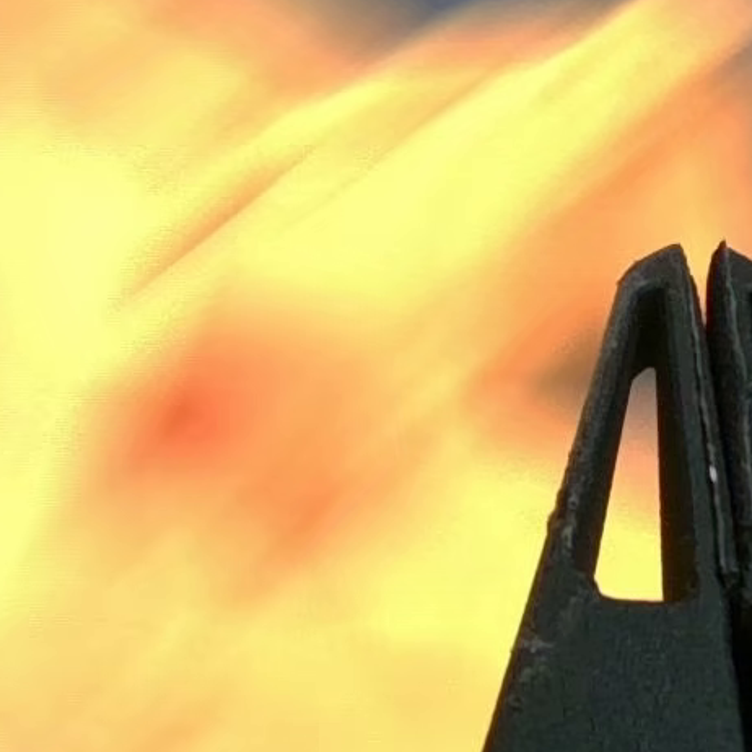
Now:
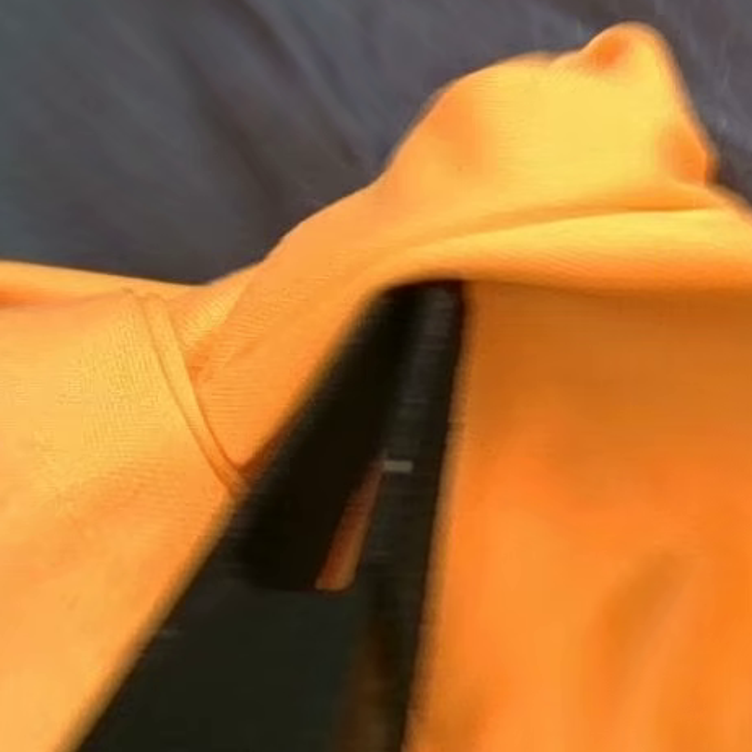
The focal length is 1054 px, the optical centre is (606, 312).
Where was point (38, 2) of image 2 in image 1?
out of view
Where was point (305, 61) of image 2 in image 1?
out of view
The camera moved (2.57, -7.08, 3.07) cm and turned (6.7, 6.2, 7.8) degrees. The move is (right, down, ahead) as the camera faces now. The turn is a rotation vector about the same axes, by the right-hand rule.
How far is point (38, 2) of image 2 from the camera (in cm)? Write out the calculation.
In image 1: out of view, so can't triangulate
Depth ~ 18.4 cm
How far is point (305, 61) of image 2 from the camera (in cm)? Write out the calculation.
In image 1: out of view, so can't triangulate
Depth ~ 18.0 cm
